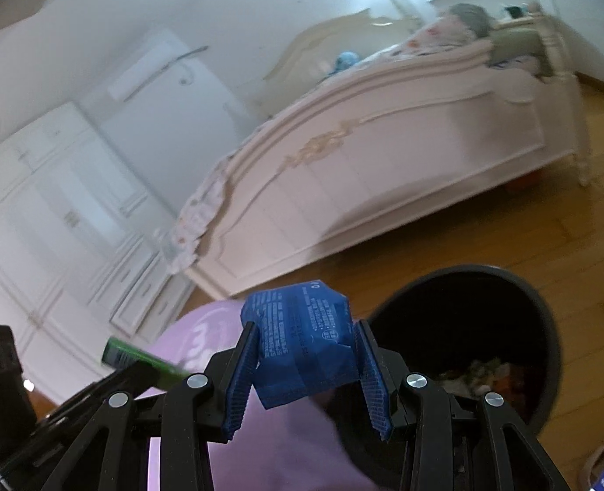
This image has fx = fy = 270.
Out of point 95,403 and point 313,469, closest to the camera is point 95,403.
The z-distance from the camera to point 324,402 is 30.4 centimeters.
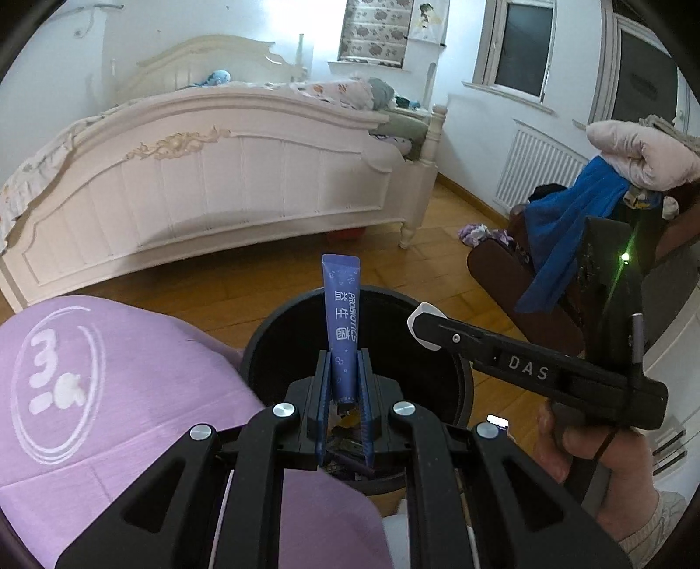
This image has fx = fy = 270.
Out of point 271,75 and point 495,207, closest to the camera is point 495,207.
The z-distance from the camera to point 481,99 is 144.7 centimeters.
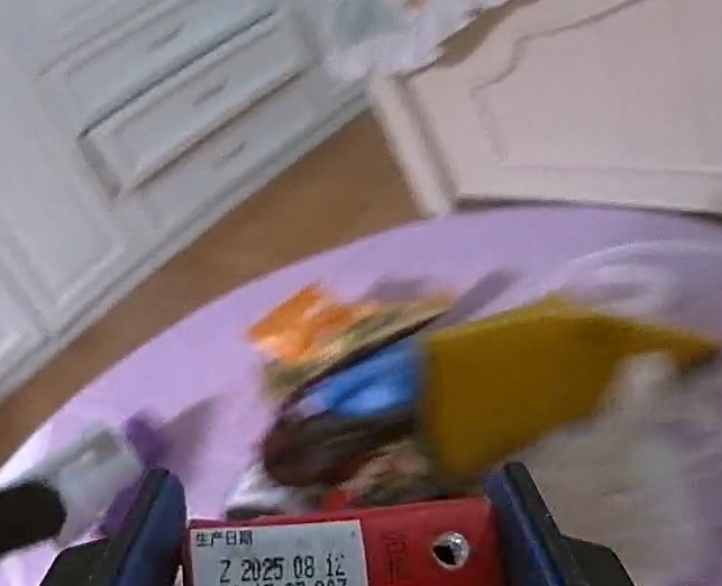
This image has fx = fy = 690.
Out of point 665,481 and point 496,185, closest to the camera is point 665,481.
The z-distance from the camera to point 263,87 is 236.9 centimeters.
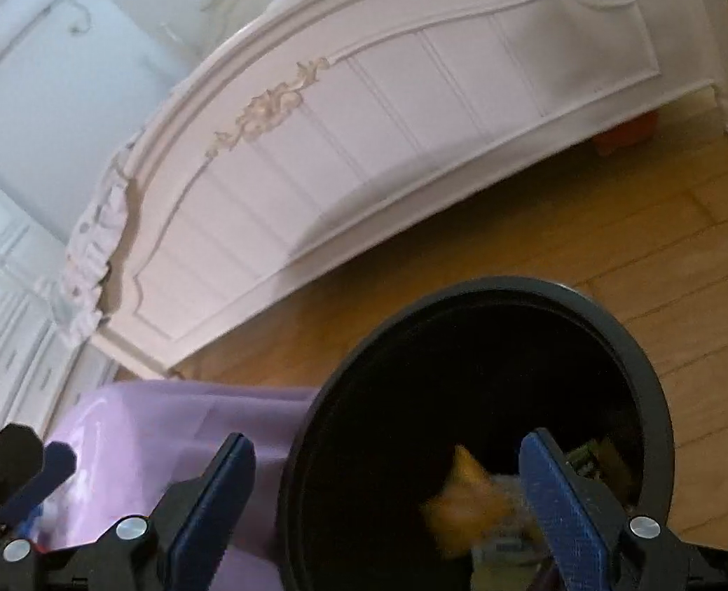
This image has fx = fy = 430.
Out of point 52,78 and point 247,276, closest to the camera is point 247,276.
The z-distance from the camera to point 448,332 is 34.1 centimeters.
